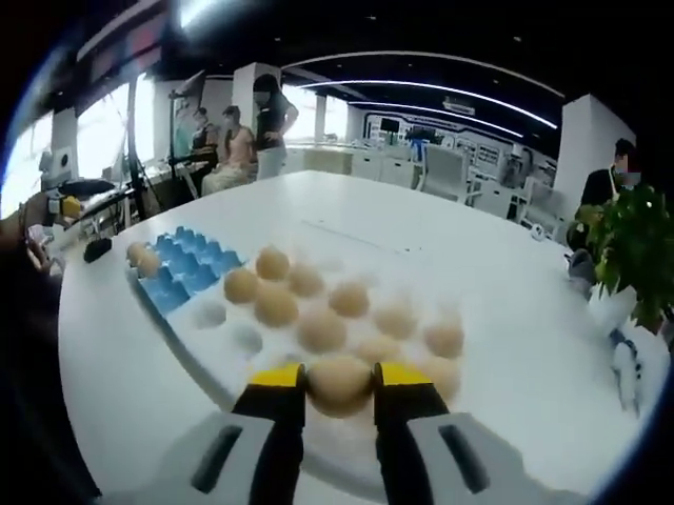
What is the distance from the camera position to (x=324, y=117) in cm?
558.0

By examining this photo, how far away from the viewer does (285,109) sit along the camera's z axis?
1.518 metres

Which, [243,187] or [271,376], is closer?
[271,376]

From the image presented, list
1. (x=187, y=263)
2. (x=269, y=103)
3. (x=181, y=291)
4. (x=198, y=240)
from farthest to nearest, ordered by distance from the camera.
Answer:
(x=269, y=103)
(x=198, y=240)
(x=187, y=263)
(x=181, y=291)

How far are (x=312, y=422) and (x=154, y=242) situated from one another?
0.497m

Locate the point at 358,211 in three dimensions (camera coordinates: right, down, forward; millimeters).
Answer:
(49, -124, 574)

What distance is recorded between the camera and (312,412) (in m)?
0.130

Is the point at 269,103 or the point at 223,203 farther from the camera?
the point at 269,103

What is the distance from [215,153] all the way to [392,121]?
15.667 ft

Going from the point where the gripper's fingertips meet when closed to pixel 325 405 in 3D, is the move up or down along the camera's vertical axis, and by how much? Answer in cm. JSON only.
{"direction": "down", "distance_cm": 1.8}

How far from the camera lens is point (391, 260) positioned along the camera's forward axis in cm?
37.5

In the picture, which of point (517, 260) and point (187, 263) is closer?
point (187, 263)

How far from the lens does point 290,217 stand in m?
0.512

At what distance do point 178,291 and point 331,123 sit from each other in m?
6.940

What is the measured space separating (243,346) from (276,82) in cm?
213.7

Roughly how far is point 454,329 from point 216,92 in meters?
5.498

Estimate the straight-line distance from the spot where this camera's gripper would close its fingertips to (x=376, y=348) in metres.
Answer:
0.053

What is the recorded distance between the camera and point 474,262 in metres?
0.395

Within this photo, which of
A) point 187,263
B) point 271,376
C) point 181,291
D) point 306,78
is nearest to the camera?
point 271,376

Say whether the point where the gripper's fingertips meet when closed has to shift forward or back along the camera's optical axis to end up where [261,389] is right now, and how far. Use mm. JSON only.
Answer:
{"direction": "back", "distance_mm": 52}

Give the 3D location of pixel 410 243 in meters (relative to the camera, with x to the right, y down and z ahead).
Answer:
(0.144, -0.032, 0.440)

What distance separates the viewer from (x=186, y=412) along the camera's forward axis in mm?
125

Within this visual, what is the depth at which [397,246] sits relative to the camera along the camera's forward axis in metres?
0.421

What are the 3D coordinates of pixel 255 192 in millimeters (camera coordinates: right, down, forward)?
(-294, -234, 707)

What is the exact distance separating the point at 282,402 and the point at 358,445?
0.091 meters

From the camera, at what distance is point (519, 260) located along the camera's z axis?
42.4 cm

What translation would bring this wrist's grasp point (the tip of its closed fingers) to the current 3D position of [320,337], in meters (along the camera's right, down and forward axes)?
(-0.028, 0.011, 0.053)
